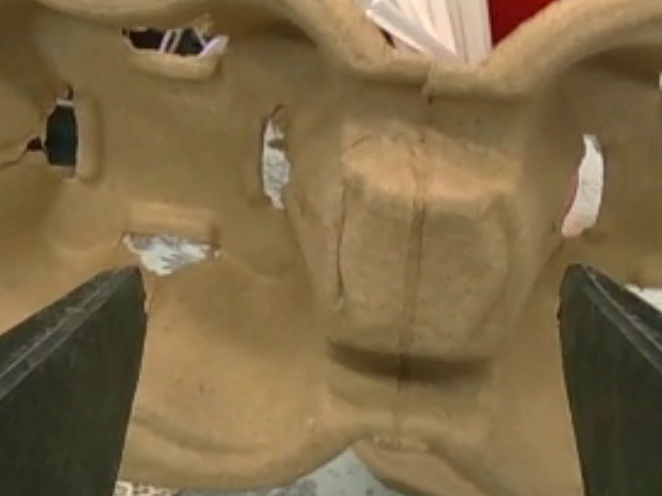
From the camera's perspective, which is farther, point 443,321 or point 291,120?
point 291,120

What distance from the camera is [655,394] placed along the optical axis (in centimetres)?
10.3

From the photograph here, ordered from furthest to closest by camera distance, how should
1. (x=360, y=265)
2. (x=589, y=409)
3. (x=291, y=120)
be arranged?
1. (x=291, y=120)
2. (x=360, y=265)
3. (x=589, y=409)

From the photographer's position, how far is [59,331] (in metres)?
0.115

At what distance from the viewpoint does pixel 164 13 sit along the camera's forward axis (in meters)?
0.147

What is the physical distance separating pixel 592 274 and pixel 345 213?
0.128ft

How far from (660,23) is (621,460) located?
6.3 cm

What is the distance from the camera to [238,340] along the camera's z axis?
18.9 centimetres

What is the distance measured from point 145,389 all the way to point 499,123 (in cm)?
8.4

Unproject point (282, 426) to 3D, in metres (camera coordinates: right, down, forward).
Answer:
(-0.009, 0.032, 0.178)

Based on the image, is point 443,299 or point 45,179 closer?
point 443,299

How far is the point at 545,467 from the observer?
0.165 metres

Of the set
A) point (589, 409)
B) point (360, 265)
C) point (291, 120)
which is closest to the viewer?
point (589, 409)

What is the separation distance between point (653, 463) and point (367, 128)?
0.070m

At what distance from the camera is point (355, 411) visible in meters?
0.171

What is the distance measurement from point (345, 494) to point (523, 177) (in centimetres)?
42.6

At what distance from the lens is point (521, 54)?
5.49 inches

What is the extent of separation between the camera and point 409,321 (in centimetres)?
15.7

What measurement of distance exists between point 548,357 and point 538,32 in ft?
0.206

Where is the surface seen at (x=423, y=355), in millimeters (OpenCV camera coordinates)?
(16, 18, 162)

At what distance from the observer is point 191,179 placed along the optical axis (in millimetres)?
194

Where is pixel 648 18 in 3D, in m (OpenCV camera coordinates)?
(0.046, -0.033, 0.136)
